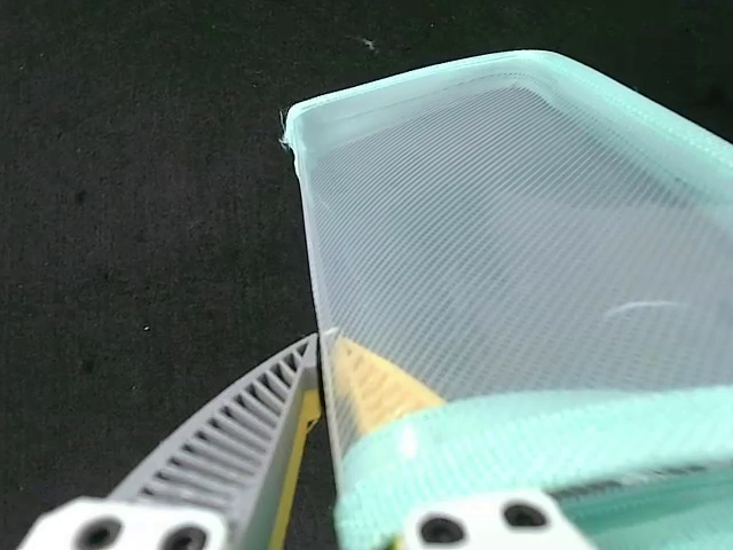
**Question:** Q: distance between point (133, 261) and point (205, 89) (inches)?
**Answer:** 3.3 in

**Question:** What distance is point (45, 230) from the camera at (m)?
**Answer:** 0.238 m

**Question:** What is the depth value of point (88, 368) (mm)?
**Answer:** 228 mm

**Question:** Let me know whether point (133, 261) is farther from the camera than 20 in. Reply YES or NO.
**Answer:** NO

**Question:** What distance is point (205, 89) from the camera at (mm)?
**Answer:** 237 mm

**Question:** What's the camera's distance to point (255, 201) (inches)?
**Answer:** 9.0 in

